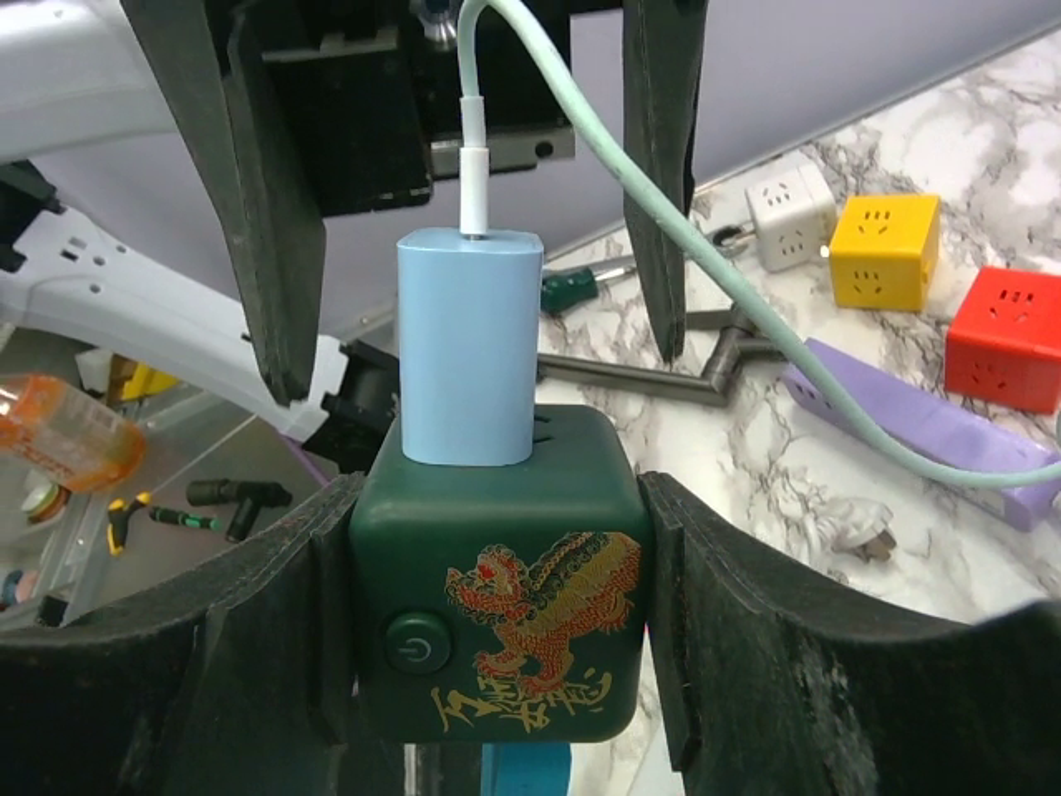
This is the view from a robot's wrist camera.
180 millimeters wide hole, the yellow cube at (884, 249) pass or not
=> Yes.
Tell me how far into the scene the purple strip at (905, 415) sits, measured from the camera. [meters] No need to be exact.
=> 0.37 meters.
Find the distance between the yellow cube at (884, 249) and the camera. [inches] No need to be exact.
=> 17 inches.
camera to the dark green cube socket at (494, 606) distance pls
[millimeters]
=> 116 millimeters.
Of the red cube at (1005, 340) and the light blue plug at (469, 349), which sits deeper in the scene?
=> The red cube.
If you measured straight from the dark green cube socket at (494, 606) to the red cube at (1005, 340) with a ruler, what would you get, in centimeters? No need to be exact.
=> 37 centimeters.
